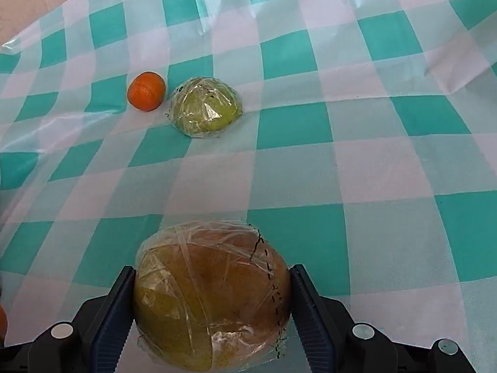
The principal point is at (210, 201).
Operator: Hey, could you tell me where the plastic-wrapped yellow-brown pear sits relative to the gripper camera? Give me x, y, z in cm, with the axes defined as x right, y down, z forward.
Robot: (0.0, 3.1, 9.2)
